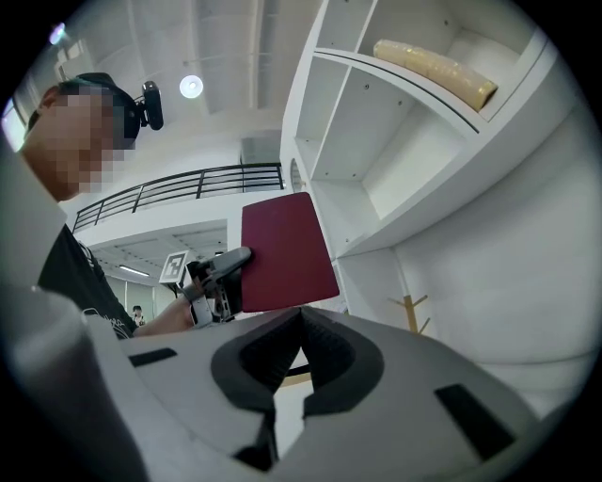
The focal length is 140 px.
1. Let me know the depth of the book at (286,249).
24.7 cm
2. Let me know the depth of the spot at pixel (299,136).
62.9 cm
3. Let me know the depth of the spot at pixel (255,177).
249.2 cm
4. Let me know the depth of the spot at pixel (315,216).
27.4 cm
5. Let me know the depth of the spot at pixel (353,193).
54.4 cm
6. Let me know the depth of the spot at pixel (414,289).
39.1 cm
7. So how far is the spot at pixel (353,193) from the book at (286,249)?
43.1 cm
